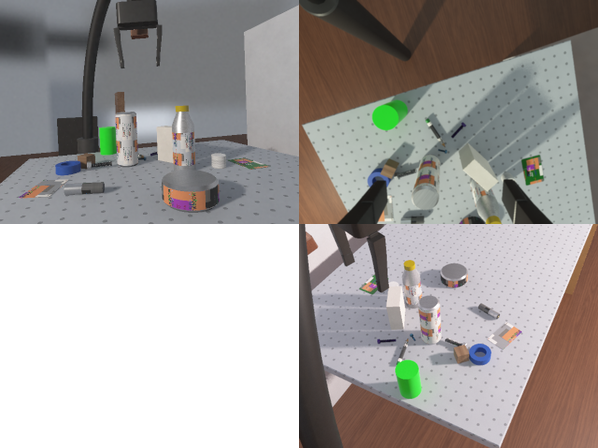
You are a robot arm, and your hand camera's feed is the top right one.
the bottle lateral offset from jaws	Right 9 cm
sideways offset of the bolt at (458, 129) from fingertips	Right 4 cm
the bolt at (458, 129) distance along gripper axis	26 cm
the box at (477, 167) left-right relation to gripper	Right
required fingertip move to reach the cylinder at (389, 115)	Left 11 cm, up 3 cm and forward 18 cm
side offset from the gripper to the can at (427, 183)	Left 4 cm
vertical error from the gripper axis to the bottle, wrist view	Down 16 cm
